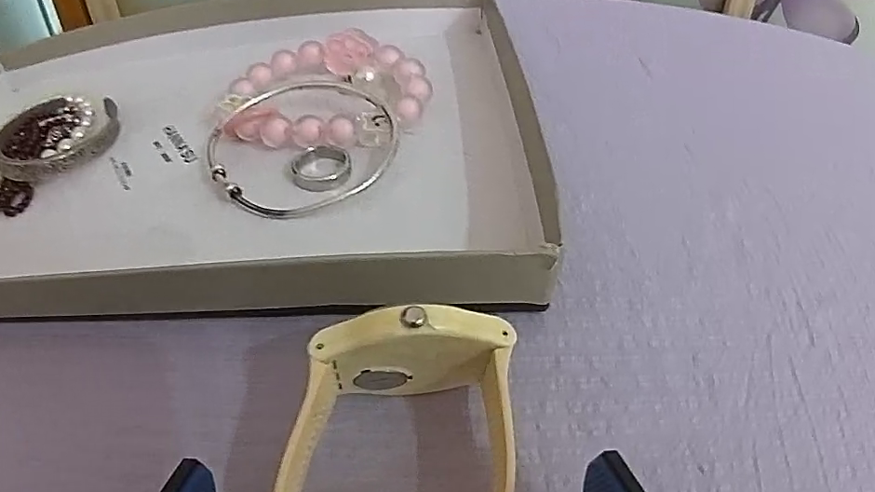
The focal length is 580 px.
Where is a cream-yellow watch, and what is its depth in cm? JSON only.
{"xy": [420, 348], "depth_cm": 12.7}
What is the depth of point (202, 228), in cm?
19.4
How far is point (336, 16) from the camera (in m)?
0.271
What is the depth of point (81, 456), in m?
0.144
